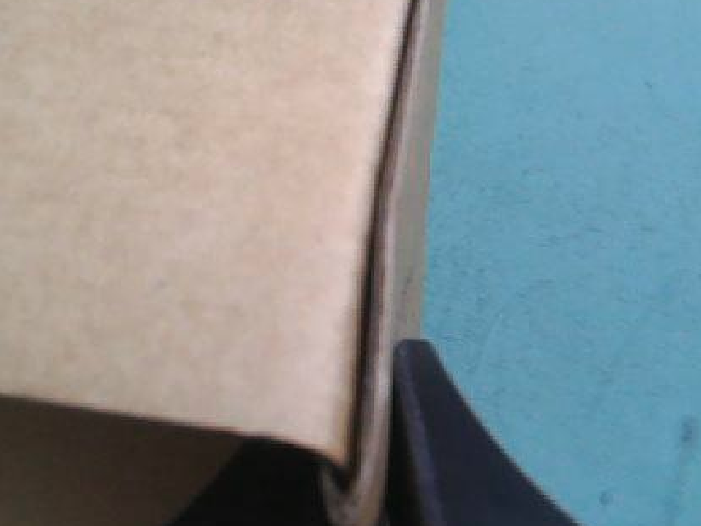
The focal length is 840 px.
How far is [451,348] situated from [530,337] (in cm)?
2.9

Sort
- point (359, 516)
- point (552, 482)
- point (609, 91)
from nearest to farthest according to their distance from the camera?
point (359, 516) → point (552, 482) → point (609, 91)

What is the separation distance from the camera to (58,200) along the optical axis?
10.1 cm

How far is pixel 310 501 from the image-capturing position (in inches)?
3.21

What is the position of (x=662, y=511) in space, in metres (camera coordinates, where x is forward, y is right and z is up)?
(0.284, 0.101, -0.080)

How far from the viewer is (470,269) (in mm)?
317

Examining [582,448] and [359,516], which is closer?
[359,516]

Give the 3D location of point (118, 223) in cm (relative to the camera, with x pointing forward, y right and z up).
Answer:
(9.9, -2.7, 0.5)

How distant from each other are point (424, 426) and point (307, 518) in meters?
0.021

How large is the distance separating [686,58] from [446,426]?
317 mm

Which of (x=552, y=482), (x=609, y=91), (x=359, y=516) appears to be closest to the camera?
(x=359, y=516)

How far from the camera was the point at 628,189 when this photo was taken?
0.333 meters

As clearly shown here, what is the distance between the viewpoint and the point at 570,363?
0.996 feet

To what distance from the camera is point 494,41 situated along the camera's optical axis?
362 millimetres

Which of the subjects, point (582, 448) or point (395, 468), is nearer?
point (395, 468)

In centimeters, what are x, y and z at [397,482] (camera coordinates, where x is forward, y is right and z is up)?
(9.5, 0.5, -2.4)

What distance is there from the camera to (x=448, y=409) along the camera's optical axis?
9.9 cm

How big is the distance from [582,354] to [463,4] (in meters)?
0.165

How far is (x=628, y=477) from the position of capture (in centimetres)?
28.8

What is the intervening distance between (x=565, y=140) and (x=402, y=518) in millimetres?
276

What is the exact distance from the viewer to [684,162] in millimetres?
339

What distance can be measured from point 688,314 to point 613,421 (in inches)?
2.03
